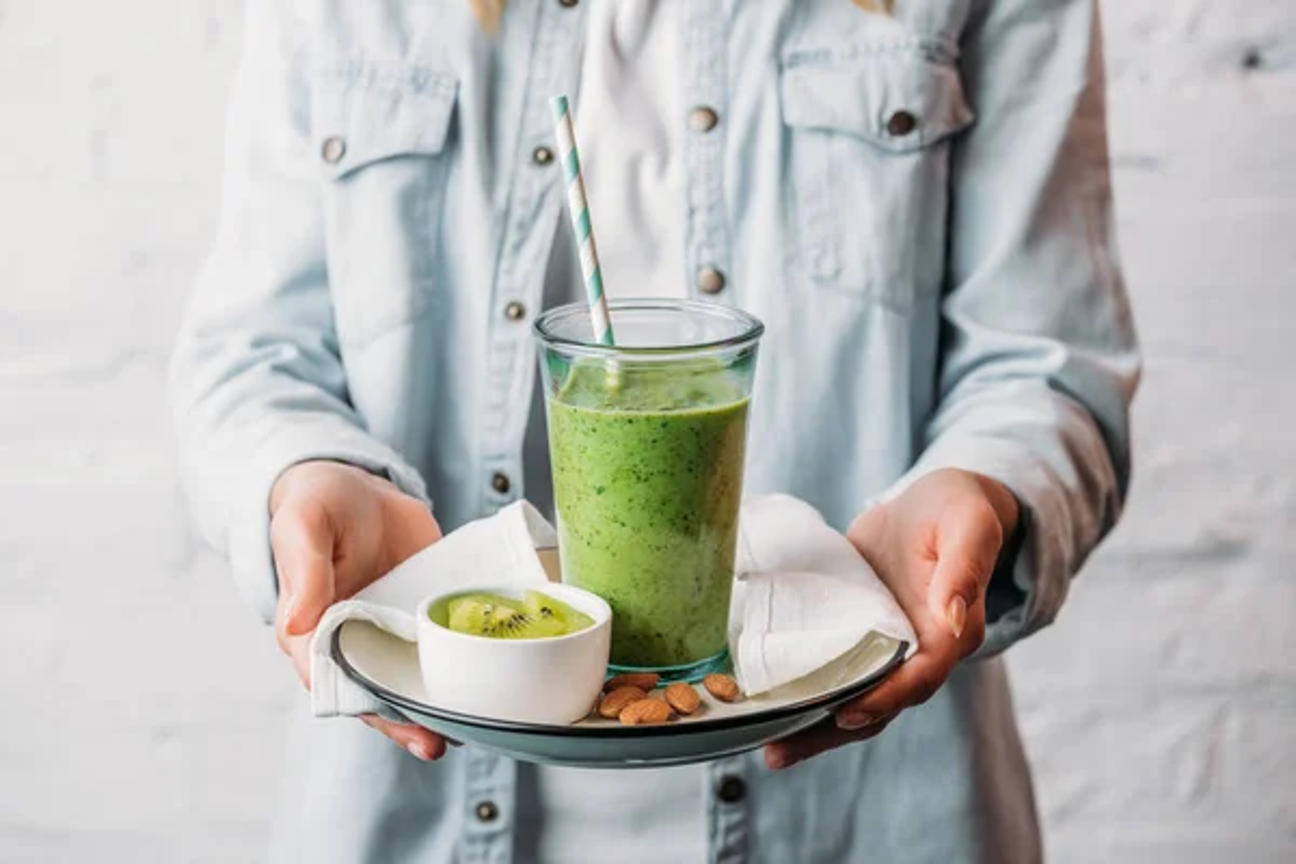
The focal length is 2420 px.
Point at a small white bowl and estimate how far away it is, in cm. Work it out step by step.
Location: (517, 664)
Edges: (422, 670), (605, 657)
Size in pixels = √((605 - 422)² + (670 - 657)²) = 183 px
Real size ≈ 6.9 cm
Distance = focal length · real size / size in pixels = 2420 · 6.9 / 183 = 91.2 cm
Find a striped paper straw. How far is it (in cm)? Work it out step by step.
Location: (582, 219)
Edges: (558, 96), (605, 344)
Size in pixels = √((605 - 558)² + (344 - 96)²) = 252 px
Real size ≈ 10.0 cm
Distance = focal length · real size / size in pixels = 2420 · 10.0 / 252 = 96.0 cm
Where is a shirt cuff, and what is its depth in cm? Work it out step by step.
Location: (268, 471)
Edges: (230, 564), (359, 428)
Size in pixels = √((359 - 230)² + (564 - 428)²) = 187 px
Real size ≈ 8.2 cm
Distance = focal length · real size / size in pixels = 2420 · 8.2 / 187 = 106.1 cm
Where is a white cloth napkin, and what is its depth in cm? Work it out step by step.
Location: (765, 608)
Edges: (320, 621), (886, 590)
Size in pixels = √((886 - 320)² + (621 - 590)²) = 567 px
Real size ≈ 23.0 cm
Distance = focal length · real size / size in pixels = 2420 · 23.0 / 567 = 98.2 cm
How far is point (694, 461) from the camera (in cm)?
95.5
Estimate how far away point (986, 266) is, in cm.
113.9
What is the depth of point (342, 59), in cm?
116.4
